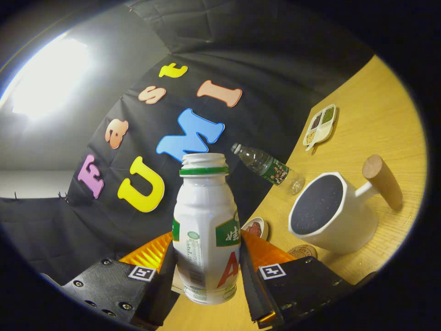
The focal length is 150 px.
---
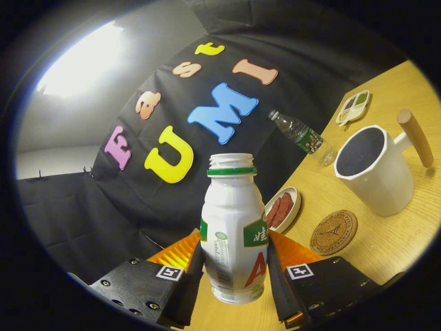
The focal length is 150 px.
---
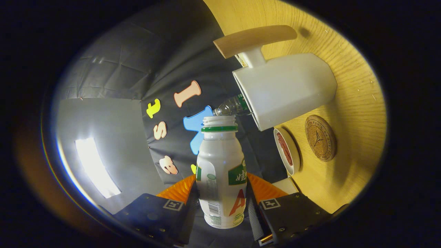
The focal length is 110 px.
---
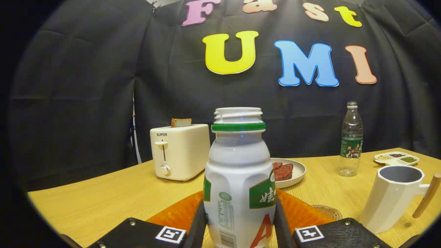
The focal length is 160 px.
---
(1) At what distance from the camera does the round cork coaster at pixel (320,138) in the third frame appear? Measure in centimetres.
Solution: 11.4 centimetres.
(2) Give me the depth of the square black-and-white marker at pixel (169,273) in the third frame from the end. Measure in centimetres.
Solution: 5.9 centimetres.
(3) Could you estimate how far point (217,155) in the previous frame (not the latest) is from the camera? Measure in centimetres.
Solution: 9.6 centimetres.
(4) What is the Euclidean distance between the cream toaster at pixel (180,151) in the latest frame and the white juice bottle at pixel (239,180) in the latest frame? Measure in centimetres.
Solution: 31.8 centimetres.
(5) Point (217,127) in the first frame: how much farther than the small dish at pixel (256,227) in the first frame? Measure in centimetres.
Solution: 50.5 centimetres.
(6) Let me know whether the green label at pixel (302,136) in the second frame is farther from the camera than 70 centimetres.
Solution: Nope.
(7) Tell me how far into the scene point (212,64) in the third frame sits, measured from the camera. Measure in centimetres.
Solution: 84.5 centimetres.
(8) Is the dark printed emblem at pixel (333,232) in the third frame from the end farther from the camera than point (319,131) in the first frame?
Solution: Nope.
